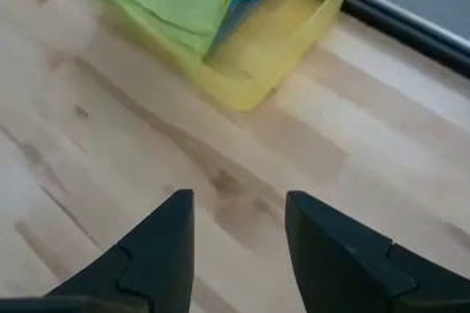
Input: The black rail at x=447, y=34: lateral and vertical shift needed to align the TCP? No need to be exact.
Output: 23 centimetres to the right; 0 centimetres up
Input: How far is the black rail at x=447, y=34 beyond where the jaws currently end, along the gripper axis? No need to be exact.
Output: 35 centimetres
